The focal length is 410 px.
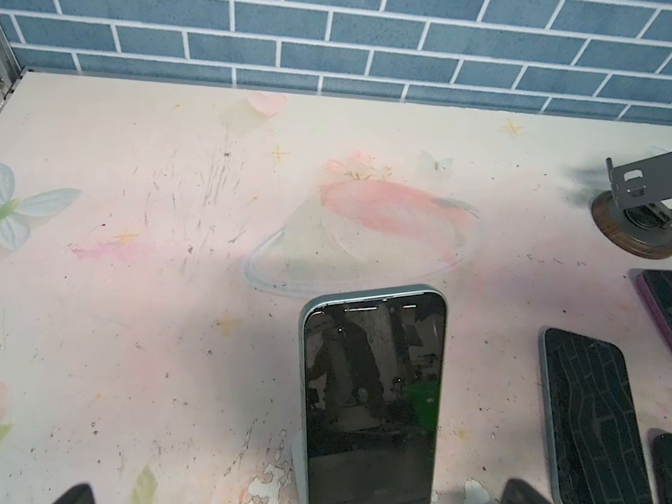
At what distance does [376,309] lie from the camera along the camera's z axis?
18.9 centimetres

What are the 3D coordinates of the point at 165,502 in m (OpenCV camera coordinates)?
(-0.121, 0.164, 0.270)

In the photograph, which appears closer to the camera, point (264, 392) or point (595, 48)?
point (264, 392)

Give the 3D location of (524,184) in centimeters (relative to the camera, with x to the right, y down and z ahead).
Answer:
(22.8, -7.6, 53.3)

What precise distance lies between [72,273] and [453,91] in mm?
558

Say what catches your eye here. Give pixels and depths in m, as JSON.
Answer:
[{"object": "dark phone", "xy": [374, 413], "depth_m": 0.203}]

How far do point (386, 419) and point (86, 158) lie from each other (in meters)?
0.425

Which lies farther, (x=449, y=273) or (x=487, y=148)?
(x=487, y=148)

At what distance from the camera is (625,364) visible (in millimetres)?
390

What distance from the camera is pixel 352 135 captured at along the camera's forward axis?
0.534 meters

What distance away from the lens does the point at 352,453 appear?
0.676 ft

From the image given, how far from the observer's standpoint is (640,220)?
50.6 centimetres

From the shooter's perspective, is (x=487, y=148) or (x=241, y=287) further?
(x=487, y=148)

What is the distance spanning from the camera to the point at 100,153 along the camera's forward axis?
0.446 m

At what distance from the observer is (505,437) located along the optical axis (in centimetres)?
34.2

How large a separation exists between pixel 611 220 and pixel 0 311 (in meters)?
0.636

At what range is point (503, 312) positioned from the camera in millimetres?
415

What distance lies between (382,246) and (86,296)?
0.951 ft
